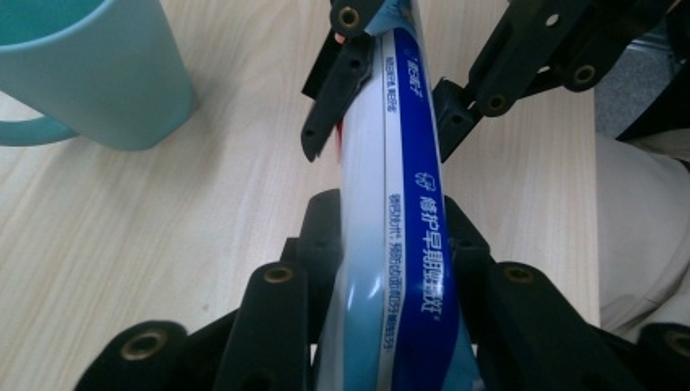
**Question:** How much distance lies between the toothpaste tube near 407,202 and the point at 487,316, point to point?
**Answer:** My estimate is 0.027 m.

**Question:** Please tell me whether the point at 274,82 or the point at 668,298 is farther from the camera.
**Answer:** It's the point at 668,298.

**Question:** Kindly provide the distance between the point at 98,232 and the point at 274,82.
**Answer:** 0.144 m

